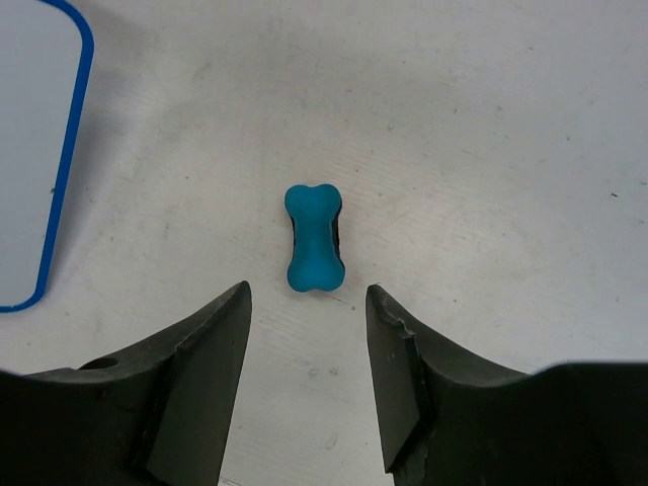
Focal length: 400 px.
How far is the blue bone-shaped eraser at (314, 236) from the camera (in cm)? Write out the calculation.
True size ≈ 6.8 cm
Edge pixels: (312, 188), (317, 289)
Size in pixels = sqrt((317 - 312)^2 + (289 - 188)^2) = 101 px
Distance = focal length * true size / size in pixels = 400 * 6.8 / 101 = 26.9 cm
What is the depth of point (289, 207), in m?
0.27
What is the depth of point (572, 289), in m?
0.29
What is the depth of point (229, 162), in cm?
29.1
